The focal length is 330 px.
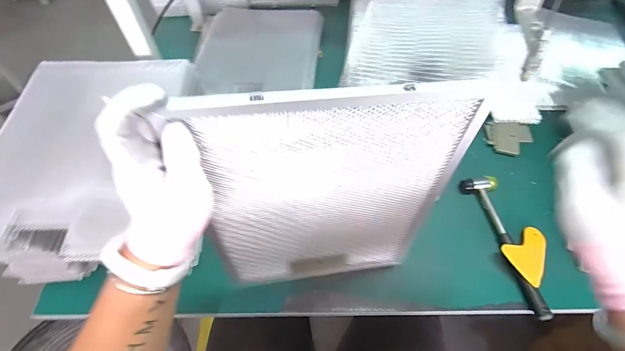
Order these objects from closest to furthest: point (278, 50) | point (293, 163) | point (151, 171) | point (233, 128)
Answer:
point (151, 171) < point (233, 128) < point (293, 163) < point (278, 50)

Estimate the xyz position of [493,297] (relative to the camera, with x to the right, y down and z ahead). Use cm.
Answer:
(29.2, 19.7, 52.4)

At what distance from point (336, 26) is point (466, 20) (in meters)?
0.366

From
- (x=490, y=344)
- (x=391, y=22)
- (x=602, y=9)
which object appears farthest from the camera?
(x=490, y=344)

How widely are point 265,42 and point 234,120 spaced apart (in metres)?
0.576

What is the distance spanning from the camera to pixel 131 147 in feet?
0.710

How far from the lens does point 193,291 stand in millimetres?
509

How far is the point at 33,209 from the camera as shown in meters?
0.521

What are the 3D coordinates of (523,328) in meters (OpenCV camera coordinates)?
(0.683, 0.498, 1.051)

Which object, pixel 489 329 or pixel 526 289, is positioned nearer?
pixel 526 289

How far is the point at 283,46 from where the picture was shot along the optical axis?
30.09 inches

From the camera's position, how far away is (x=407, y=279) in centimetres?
66.3

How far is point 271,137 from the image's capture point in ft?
0.912

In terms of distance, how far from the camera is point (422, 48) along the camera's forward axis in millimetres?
618

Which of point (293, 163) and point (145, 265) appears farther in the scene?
point (293, 163)

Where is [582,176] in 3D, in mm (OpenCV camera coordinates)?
(216, 1, 261)

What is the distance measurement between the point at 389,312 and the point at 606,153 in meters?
0.347

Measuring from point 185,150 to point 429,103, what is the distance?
191 millimetres

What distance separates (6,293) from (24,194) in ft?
4.128

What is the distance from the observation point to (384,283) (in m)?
0.689

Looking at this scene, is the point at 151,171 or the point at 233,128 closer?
the point at 151,171

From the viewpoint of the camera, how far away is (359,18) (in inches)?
25.97

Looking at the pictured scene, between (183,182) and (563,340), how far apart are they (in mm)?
1173
